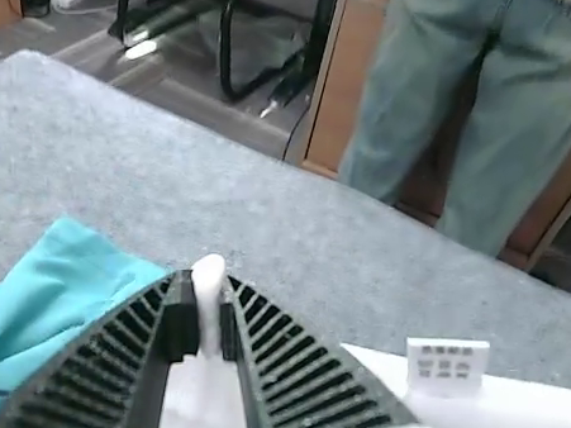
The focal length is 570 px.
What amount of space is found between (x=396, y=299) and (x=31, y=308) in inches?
8.87

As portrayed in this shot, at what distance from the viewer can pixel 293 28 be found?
85.36 inches

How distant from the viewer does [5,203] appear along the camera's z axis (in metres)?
0.377

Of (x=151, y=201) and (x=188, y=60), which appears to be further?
(x=188, y=60)

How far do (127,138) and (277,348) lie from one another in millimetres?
377

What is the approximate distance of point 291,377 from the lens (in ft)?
0.307

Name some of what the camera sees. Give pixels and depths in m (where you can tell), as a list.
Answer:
- crumpled teal shirt [8,342]: 0.259 m
- sewn label [448,366]

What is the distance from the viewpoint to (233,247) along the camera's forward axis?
0.391 m

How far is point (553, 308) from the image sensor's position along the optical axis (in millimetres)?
408

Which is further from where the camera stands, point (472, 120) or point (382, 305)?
point (472, 120)

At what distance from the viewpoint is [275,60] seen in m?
1.983

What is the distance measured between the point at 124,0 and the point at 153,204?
5.365 ft

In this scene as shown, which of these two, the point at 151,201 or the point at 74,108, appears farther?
the point at 74,108

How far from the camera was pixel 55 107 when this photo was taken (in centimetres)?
45.9

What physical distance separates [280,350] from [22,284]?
22.2 centimetres

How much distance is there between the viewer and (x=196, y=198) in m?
0.417

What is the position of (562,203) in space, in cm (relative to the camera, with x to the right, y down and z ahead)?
(51.3, -2.2, 112.9)

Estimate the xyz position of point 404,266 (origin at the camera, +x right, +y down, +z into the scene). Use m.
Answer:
(0.081, 0.036, 0.409)
